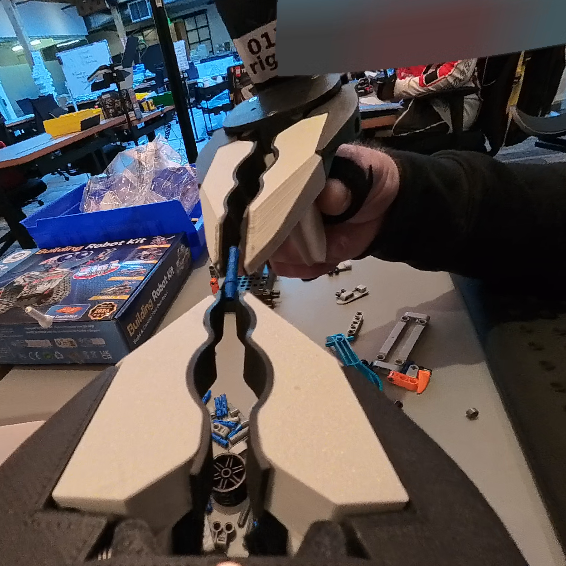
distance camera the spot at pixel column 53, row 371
376 mm
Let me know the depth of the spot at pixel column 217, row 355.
373 mm
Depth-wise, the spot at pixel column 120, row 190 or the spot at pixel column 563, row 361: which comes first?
the spot at pixel column 563, row 361
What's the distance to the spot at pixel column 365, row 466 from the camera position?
68 mm
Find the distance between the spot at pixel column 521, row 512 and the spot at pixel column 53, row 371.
435 mm
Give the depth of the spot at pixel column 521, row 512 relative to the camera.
223 mm
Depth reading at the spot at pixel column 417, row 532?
58 mm
